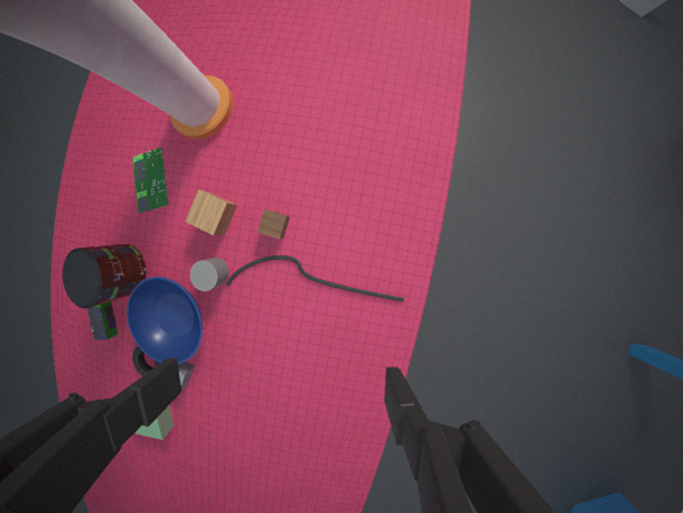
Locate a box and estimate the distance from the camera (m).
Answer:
(103, 322), 0.391 m

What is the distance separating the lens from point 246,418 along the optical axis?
0.433 meters

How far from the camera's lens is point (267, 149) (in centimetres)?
40.3

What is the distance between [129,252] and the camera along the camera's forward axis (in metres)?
0.383

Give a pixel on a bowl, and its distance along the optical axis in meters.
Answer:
[165,319], 0.417 meters

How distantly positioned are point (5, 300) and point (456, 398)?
7.650 ft

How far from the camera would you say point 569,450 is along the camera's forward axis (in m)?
1.197

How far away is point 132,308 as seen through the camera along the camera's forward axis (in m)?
0.387

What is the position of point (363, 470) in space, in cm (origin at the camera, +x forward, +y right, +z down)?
(44.2, 3.3, 33.8)

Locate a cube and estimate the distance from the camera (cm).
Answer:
(211, 213), 36.8 cm

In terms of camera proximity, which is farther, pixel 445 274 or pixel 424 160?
pixel 445 274

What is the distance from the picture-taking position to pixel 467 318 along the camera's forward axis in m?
1.132

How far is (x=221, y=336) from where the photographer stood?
42.3 cm

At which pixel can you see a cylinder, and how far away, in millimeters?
(208, 273), 373 millimeters

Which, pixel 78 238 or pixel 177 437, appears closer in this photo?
pixel 78 238

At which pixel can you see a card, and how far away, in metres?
(150,180), 0.404 metres

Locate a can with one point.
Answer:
(102, 273)

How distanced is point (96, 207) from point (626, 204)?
1.830 m

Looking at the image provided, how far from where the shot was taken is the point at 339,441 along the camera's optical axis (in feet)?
1.433

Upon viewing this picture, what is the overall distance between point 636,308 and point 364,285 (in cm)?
160.2

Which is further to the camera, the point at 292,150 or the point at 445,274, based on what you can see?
the point at 445,274

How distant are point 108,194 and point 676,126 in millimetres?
2445

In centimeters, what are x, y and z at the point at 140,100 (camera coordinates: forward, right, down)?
(39.5, -30.5, -23.5)
